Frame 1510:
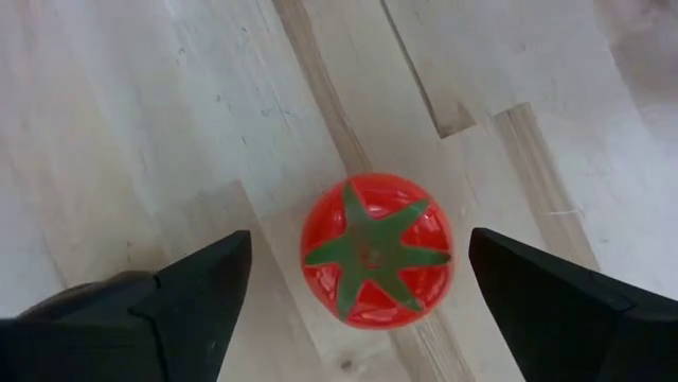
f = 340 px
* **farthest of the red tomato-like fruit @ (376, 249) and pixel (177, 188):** pixel (177, 188)
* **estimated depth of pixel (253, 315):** 151 millimetres
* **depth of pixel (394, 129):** 152 millimetres
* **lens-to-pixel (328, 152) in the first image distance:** 152 millimetres
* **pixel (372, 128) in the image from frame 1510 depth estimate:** 152 millimetres
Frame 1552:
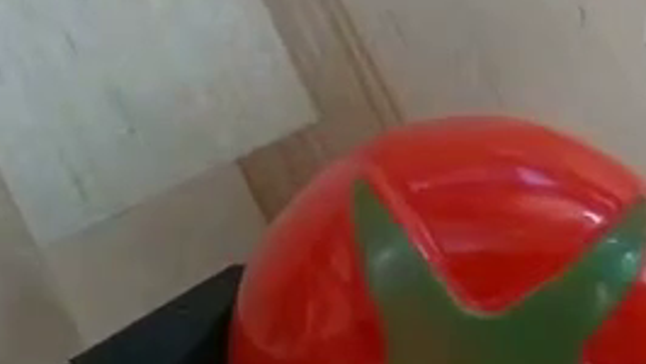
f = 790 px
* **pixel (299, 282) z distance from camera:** 74 millimetres
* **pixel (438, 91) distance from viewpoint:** 115 millimetres
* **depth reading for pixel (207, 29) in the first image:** 151 millimetres
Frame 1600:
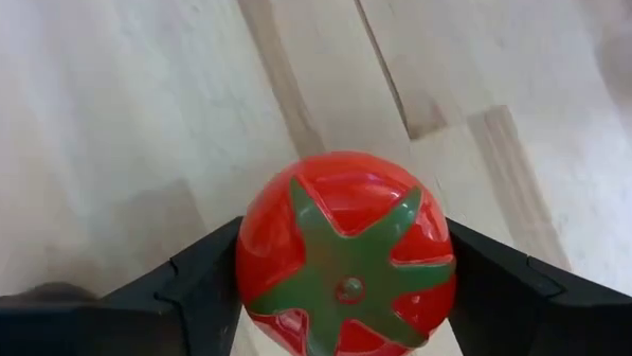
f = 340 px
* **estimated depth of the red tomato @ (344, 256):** 75 millimetres
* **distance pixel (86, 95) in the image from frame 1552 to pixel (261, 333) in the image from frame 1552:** 55 millimetres
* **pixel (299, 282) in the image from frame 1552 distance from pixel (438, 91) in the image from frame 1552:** 50 millimetres
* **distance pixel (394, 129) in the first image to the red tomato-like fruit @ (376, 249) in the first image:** 66 millimetres
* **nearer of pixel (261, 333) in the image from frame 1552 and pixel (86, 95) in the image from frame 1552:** pixel (261, 333) in the image from frame 1552
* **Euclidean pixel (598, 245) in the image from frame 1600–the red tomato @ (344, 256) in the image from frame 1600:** 131 millimetres
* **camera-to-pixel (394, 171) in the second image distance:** 76 millimetres
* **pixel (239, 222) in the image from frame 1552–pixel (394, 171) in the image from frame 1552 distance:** 45 millimetres
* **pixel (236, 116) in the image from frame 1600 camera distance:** 134 millimetres
